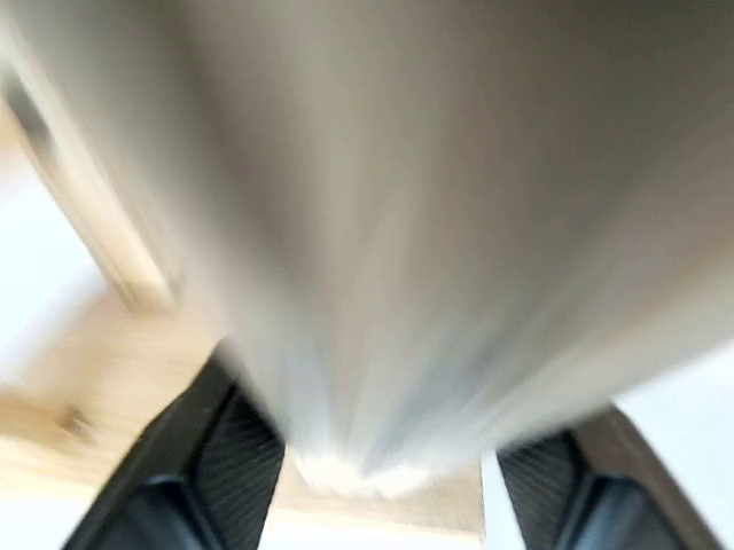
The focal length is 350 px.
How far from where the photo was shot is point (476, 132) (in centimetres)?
7.1

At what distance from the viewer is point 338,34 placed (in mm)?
72

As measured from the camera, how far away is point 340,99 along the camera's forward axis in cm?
7.3

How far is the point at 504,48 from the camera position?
69 mm

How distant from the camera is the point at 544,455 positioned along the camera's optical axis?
2.54 inches

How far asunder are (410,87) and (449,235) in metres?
0.031

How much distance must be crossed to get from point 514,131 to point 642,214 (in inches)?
1.21

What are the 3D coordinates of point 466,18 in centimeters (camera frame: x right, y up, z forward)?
(1.7, 5.6, 6.9)

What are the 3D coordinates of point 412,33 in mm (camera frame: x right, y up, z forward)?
(7, 54, 71)

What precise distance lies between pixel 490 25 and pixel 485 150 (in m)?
0.024

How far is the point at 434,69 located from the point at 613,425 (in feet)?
0.249

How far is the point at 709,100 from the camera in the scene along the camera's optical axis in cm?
6.9

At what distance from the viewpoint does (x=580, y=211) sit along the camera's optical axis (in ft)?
0.229

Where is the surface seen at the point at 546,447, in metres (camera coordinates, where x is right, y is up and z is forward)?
(0.030, -0.027, 0.064)

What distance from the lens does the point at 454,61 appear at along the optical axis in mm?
70

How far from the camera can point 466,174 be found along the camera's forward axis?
0.234 feet

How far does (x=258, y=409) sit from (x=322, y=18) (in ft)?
0.264

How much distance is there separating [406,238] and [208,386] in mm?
47
